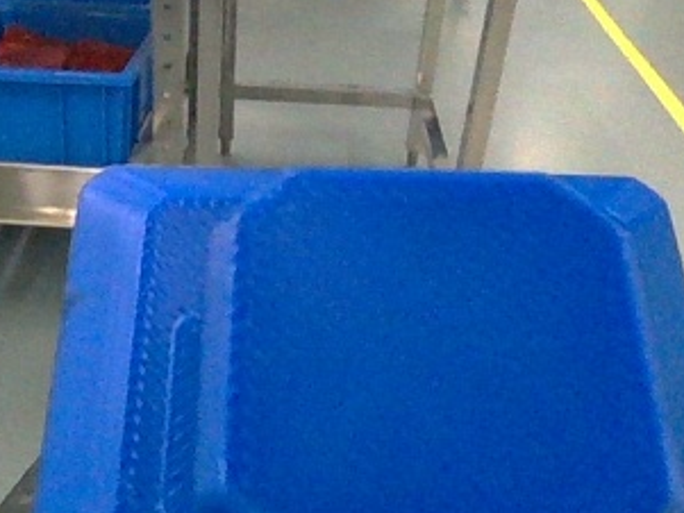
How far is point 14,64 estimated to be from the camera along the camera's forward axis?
5.465ft

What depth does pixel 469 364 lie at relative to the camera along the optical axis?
0.213 ft

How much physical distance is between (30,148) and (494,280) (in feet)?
4.740

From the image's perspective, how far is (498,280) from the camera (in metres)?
0.067

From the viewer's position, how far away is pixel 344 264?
0.066 metres

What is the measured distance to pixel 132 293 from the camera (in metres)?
0.068

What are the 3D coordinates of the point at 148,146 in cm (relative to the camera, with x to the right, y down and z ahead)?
(-32.4, -18.5, 151.6)

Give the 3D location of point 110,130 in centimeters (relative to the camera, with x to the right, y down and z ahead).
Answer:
(-36.2, -19.7, 140.4)

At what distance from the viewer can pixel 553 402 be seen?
0.064 m

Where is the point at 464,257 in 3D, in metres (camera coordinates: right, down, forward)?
(0.009, 0.000, 0.068)

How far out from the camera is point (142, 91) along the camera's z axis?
1513 millimetres

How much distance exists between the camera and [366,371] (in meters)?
0.064

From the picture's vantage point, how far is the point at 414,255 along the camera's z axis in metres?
0.067

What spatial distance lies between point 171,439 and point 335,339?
0.049 ft

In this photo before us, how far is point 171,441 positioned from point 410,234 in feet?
0.077

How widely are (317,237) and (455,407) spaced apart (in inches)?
0.60
